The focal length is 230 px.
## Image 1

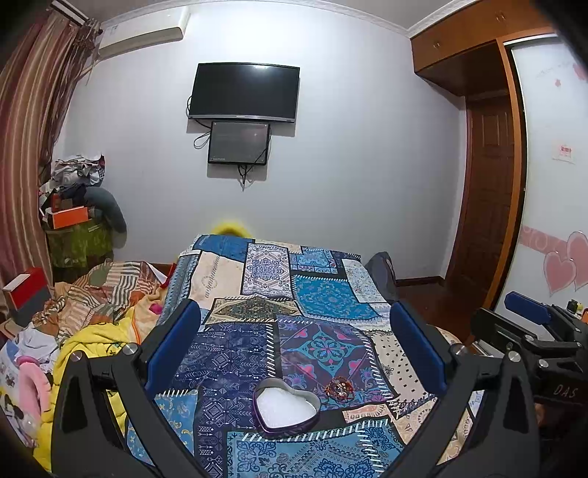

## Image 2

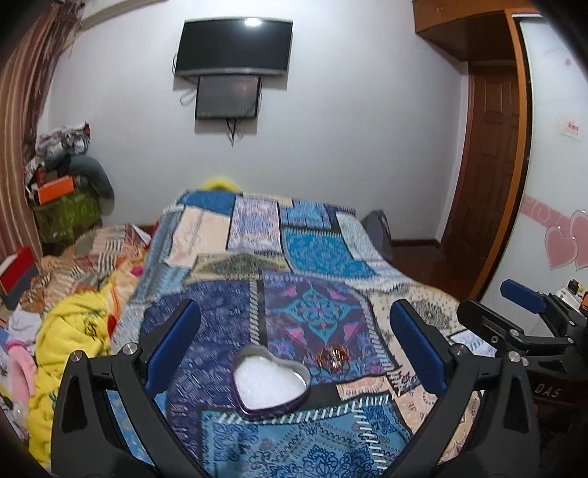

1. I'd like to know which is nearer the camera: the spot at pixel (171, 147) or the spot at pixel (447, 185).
the spot at pixel (171, 147)
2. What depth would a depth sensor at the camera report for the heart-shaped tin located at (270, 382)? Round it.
23 cm
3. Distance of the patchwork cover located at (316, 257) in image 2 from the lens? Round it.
67 cm
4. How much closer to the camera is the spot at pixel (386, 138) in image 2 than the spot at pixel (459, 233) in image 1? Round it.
28 cm
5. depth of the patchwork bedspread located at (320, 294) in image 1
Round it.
75 cm
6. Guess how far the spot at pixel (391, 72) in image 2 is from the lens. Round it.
128 cm
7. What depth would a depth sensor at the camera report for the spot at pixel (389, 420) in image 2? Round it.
20 cm
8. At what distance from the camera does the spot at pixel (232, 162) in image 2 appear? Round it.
141 cm
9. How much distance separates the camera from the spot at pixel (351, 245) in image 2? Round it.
78 cm
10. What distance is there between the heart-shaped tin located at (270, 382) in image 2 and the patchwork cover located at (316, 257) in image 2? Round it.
47 cm
